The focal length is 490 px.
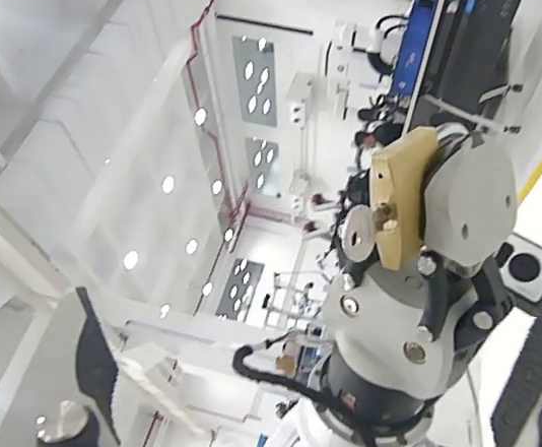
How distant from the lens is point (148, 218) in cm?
675.8

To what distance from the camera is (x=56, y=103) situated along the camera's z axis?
470.3cm

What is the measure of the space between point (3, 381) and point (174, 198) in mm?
3548

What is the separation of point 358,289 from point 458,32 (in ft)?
10.976

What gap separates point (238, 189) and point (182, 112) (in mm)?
1696

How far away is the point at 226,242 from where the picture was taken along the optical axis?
8.176 m

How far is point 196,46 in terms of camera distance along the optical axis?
662.0 centimetres

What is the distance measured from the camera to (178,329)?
536.1cm

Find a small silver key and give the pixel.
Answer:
(357, 234)

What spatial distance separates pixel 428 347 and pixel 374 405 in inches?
1.91

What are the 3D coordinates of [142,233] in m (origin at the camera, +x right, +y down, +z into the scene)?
(-1.727, 0.097, 6.676)

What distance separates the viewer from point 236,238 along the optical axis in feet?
26.656

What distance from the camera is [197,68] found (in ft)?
22.128

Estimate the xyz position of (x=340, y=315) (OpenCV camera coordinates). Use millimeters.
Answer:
(36, 45, 243)

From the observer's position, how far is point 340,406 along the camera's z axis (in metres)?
0.263
